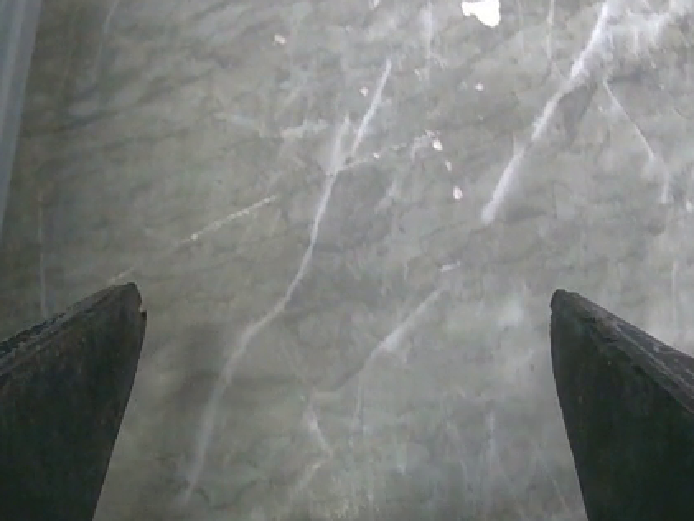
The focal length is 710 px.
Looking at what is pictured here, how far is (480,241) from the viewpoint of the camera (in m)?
0.190

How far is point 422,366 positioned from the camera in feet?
0.593

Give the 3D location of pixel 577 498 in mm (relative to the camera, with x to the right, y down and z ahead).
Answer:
(54, 55, 167)

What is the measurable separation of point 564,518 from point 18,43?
210 mm

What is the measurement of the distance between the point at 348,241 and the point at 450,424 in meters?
0.055

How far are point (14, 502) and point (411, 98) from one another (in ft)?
0.483

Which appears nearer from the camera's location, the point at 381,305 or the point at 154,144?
the point at 381,305

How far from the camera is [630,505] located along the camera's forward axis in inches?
4.06

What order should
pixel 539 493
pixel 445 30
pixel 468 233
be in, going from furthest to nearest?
pixel 445 30, pixel 468 233, pixel 539 493

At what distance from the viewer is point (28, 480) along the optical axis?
0.343 feet

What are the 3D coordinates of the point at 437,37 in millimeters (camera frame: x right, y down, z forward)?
(28, -68, 211)

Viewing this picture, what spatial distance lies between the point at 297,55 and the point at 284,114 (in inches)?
0.82

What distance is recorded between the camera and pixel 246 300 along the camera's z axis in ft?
0.627

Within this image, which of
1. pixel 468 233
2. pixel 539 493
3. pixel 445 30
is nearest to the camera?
pixel 539 493

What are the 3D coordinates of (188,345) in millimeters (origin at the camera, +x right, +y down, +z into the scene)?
(-41, 22, 189)

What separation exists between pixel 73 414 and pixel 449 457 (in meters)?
0.091

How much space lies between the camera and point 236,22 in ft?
0.724

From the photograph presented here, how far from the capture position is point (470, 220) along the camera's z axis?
192 mm

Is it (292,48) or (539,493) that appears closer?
(539,493)

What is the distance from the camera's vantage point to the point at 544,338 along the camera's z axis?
0.589 ft

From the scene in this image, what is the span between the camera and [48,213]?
0.676 ft

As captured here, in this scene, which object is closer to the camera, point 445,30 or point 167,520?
point 167,520

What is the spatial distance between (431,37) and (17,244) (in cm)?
13.5
